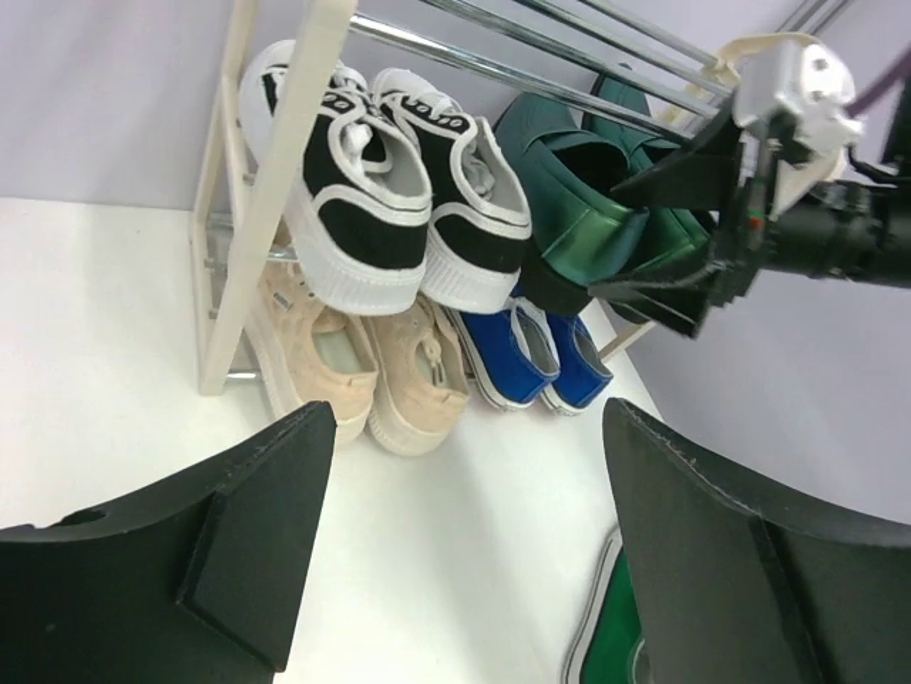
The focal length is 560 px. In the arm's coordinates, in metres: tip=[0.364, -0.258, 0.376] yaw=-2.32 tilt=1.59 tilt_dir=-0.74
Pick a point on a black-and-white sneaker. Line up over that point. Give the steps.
Black-and-white sneaker: pixel (478, 235)
Where the gripper would land: (226, 662)
Gap right in the image ≈ 0.053 m
Gap up in the image ≈ 0.203 m
Image right, in the arm's axes = (cos(yaw), sin(yaw)) = (cos(-2.32), sin(-2.32)) = (-0.681, -0.732)
Image up, in the arm's axes = (-sin(yaw), cos(yaw)) = (0.732, -0.681)
Move = gap right · image right + gap up · image up = 0.053 · (-0.681, -0.732) + 0.203 · (0.732, -0.681) = (0.113, -0.177) m
New position = tip + move = (0.364, -0.258) + (0.113, -0.177) = (0.477, -0.435) m
Distance to move = √(0.113² + (-0.177)²) = 0.210 m
Lined up before moving (within 0.02 m)? 0.210 ≥ 0.02, so no
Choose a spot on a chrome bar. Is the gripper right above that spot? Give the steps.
Chrome bar: pixel (380, 32)
Where the gripper would land: (226, 662)
Gap right in the image ≈ -0.048 m, after correcting for the viewing angle (in raw pixels, the point is right of the landing spot)
Gap up in the image ≈ 0.191 m
Image right, in the arm's axes = (cos(yaw), sin(yaw)) = (cos(-2.32), sin(-2.32)) = (-0.681, -0.732)
Image up, in the arm's axes = (-sin(yaw), cos(yaw)) = (0.732, -0.681)
Move = gap right · image right + gap up · image up = -0.048 · (-0.681, -0.732) + 0.191 · (0.732, -0.681) = (0.172, -0.095) m
New position = tip + move = (0.364, -0.258) + (0.172, -0.095) = (0.536, -0.353) m
Distance to move = √(0.172² + (-0.095)²) = 0.196 m
Lined up (within 0.02 m)? 0.196 ≥ 0.02, so no
